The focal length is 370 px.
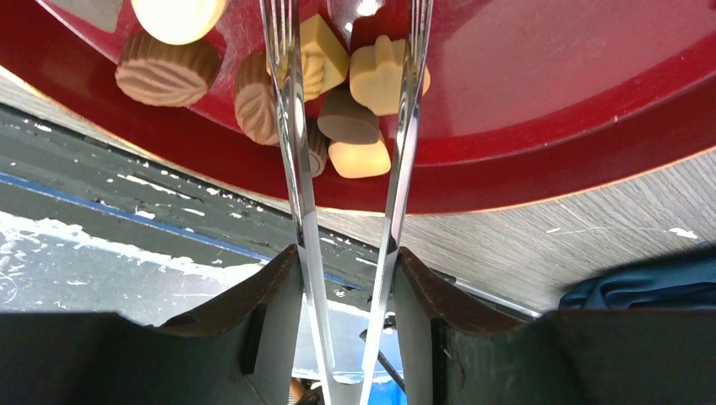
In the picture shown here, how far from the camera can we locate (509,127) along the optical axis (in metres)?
0.165

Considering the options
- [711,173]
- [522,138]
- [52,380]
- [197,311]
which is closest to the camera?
[52,380]

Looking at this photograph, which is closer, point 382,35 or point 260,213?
point 382,35

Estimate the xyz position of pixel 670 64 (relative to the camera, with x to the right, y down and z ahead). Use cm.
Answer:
(12.0, -5.4, 13.7)

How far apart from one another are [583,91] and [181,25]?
15.2 centimetres

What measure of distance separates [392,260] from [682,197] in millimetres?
202

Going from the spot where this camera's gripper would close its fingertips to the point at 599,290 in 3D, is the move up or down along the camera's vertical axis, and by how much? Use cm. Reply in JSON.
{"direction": "down", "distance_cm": 5.2}

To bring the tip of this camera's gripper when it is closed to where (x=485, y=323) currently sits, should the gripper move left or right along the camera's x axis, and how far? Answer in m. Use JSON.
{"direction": "right", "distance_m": 0.028}

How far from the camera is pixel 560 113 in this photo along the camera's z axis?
0.158 meters

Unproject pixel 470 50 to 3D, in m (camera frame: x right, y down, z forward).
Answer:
(0.043, -0.057, 0.133)

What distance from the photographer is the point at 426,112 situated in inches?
6.23

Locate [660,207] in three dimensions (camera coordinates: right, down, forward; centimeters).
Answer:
(19.0, 0.1, 22.3)

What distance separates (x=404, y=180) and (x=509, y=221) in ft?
0.480

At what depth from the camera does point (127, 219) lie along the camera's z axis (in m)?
0.237

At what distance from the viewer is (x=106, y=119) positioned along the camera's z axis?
135mm

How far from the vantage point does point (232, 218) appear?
24.2 cm

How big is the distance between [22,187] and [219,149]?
142 mm

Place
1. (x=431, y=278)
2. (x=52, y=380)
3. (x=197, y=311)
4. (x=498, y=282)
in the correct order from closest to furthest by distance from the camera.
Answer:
(x=52, y=380) → (x=197, y=311) → (x=431, y=278) → (x=498, y=282)

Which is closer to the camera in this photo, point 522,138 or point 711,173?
point 522,138

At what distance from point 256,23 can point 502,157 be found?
0.412ft

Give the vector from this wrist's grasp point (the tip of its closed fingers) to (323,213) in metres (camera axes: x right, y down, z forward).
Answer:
(-0.016, -0.014, 0.084)

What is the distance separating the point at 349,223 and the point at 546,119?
0.432 ft

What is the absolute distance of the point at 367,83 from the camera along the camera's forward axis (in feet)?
0.405

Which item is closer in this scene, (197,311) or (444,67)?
(197,311)

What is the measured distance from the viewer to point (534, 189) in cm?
17.1

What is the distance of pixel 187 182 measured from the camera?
208 millimetres

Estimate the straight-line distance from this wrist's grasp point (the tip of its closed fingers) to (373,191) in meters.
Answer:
0.045
